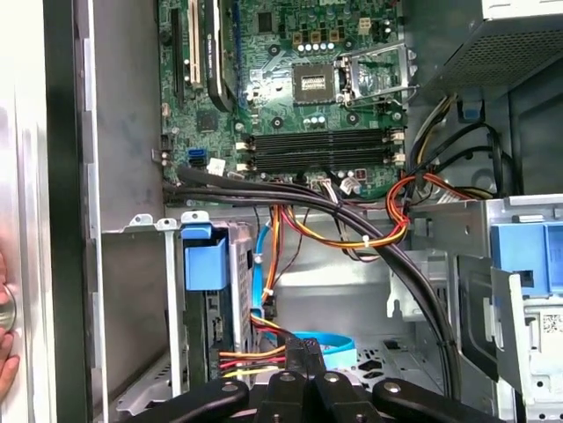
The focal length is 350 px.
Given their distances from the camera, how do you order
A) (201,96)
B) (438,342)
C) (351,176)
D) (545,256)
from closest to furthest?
(545,256) < (438,342) < (351,176) < (201,96)

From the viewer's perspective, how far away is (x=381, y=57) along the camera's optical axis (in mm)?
343

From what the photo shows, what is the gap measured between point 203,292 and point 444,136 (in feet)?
0.911

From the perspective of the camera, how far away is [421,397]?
4.02 inches

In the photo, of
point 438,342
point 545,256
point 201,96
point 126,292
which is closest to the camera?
point 545,256

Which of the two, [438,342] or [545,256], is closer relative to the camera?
[545,256]

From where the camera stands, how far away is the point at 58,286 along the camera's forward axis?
0.199m

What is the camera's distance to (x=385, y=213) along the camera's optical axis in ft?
1.132

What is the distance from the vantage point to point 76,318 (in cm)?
19.8

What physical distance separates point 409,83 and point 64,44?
0.272 m

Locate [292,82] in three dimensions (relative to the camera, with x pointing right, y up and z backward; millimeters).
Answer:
(11, 134, -350)

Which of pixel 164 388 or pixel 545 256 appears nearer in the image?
pixel 545 256

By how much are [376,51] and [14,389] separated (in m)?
0.524

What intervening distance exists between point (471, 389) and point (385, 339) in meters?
0.133

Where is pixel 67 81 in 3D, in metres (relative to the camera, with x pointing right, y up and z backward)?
(-0.126, 0.078, -0.202)

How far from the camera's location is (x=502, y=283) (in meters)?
0.174

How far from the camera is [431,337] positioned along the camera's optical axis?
11.80 inches

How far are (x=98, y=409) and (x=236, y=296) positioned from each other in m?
0.103

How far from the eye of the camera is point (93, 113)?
207 millimetres

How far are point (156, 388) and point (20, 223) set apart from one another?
0.915ft

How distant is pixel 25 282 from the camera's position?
0.389 meters

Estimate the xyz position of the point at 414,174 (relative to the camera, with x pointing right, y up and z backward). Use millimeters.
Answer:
(122, 38, -318)

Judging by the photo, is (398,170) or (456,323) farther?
(398,170)
